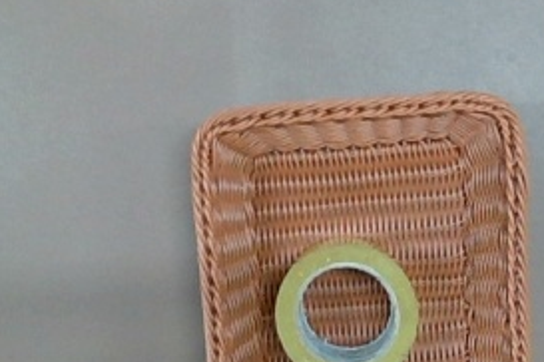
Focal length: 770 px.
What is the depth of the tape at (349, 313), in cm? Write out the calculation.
Physical span ≈ 10.9 cm
Edges: (275, 313), (417, 313)
Apparent span = 417 − 275 = 142 px
Depth = focal length × physical span ÷ apparent span = 770 × 10.9 ÷ 142 = 59.1 cm
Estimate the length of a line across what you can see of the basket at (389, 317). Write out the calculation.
Physical span ≈ 24.1 cm
Edges: (205, 329), (527, 309)
Apparent span = √((527 − 205)² + (329 − 309)²) = 323 px
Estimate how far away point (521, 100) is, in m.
0.61
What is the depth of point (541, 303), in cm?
63.0
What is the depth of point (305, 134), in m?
0.59
